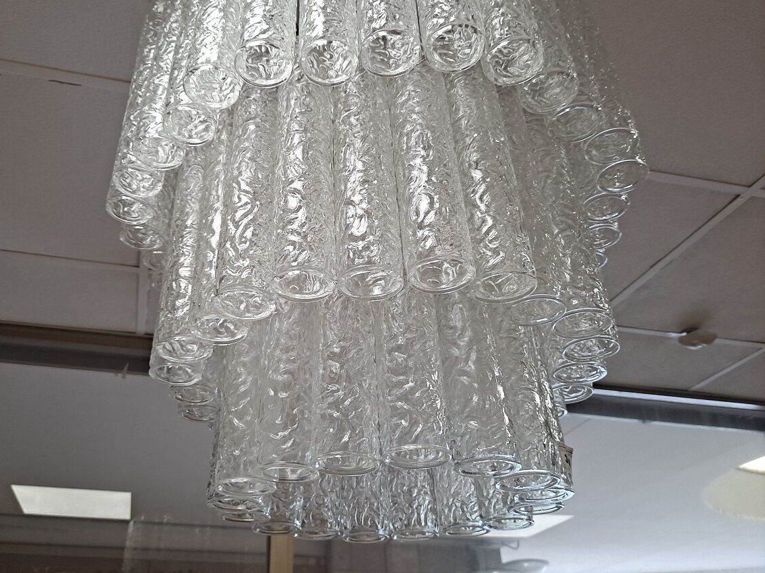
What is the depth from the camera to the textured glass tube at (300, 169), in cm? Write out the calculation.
Edge pixels: (299, 68), (297, 300)
Real span across the line of sight ≈ 21.3 cm
Span in the image = √((299 − 297)² + (300 − 68)²) = 232 px
Focal length ≈ 650 px
Depth = focal length × real span ÷ span in the image = 650 × 21.3 ÷ 232 = 59.7 cm
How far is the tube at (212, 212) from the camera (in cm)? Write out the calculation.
Edge pixels: (222, 112), (240, 339)
Real span across the line of sight ≈ 23.0 cm
Span in the image = √((240 − 222)² + (339 − 112)²) = 228 px
Depth = focal length × real span ÷ span in the image = 650 × 23.0 ÷ 228 = 65.6 cm
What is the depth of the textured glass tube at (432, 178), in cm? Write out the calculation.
Edge pixels: (414, 67), (445, 292)
Real span across the line of sight ≈ 21.3 cm
Span in the image = √((445 − 414)² + (292 − 67)²) = 227 px
Depth = focal length × real span ÷ span in the image = 650 × 21.3 ÷ 227 = 61.0 cm
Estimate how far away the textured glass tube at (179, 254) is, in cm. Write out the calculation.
Edge pixels: (187, 149), (194, 362)
Real span across the line of sight ≈ 22.2 cm
Span in the image = √((194 − 187)² + (362 − 149)²) = 213 px
Depth = focal length × real span ÷ span in the image = 650 × 22.2 ÷ 213 = 67.7 cm
